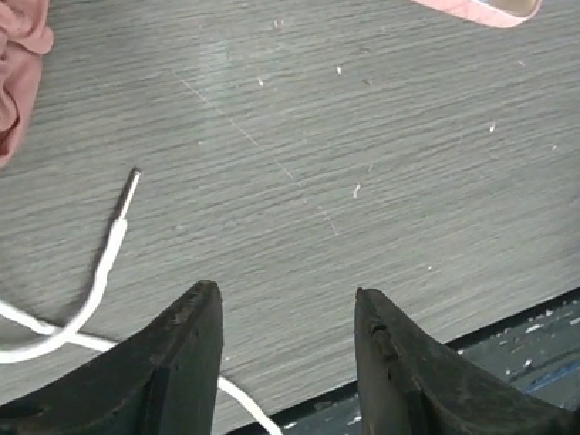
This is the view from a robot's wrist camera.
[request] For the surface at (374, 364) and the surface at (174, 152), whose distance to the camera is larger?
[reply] surface at (174, 152)
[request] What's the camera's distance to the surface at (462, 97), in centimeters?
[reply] 28.5
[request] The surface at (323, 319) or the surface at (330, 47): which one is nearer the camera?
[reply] surface at (330, 47)
